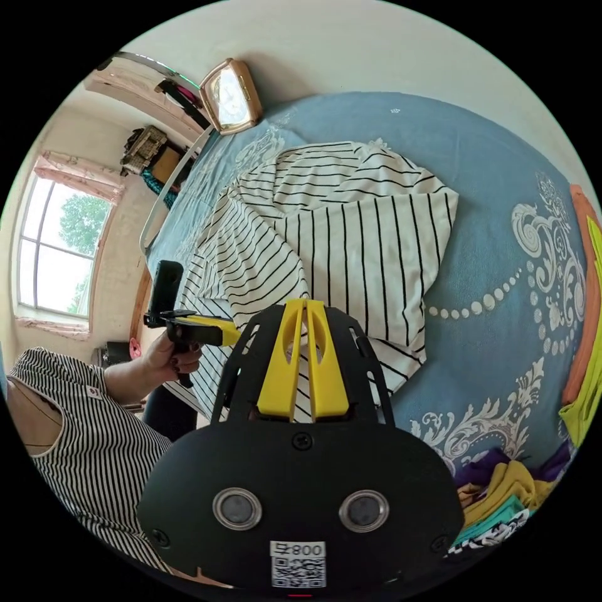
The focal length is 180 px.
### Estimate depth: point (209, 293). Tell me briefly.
37.7 centimeters from the camera.

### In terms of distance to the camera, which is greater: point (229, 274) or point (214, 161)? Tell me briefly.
It would be point (214, 161).

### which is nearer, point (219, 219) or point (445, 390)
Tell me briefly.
Point (445, 390), it seems.

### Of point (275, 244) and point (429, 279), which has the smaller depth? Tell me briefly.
Point (429, 279) sits closer.

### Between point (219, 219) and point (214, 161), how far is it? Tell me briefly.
It's about 47.2 centimeters.

